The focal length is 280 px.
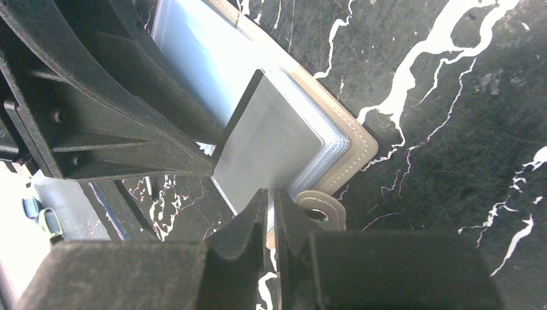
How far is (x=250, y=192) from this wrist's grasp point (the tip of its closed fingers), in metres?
0.02

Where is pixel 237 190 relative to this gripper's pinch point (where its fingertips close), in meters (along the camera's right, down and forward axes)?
(-0.021, 0.002, 0.028)

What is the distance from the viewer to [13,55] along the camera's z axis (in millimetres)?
104

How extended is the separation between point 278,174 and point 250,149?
23 millimetres

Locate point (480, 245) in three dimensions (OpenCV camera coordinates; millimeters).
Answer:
(82, 35, 109)

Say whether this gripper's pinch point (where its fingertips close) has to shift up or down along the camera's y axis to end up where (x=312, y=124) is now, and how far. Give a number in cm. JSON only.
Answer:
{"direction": "up", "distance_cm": 3.5}

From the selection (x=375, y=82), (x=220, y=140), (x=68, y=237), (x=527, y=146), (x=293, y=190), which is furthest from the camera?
(x=68, y=237)

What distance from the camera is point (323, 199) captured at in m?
0.13

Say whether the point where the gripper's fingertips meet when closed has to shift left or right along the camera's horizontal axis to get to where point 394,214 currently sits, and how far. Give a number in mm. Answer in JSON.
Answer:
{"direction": "right", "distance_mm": 58}

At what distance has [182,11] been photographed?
0.16 meters

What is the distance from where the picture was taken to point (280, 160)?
0.484ft

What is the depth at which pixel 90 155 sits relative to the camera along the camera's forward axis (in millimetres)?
156

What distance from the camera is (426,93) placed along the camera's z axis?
0.11 metres

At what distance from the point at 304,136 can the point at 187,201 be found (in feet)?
0.52

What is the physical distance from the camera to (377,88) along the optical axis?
0.12 metres

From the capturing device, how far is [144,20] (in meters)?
0.22

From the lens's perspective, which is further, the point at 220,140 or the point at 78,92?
the point at 220,140

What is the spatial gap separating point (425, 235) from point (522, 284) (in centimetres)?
10.8

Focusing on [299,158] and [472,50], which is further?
[299,158]

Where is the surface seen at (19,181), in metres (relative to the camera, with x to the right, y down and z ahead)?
(-0.766, 0.072, 0.831)

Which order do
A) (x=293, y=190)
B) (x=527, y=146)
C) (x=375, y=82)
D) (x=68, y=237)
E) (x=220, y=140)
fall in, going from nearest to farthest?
(x=527, y=146) < (x=375, y=82) < (x=293, y=190) < (x=220, y=140) < (x=68, y=237)

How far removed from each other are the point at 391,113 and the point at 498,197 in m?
0.05

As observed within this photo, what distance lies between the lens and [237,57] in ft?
0.50

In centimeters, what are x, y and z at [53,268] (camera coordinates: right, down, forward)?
(-2.6, 1.3, 3.3)

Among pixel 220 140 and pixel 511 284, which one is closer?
pixel 511 284

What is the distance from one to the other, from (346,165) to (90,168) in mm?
137
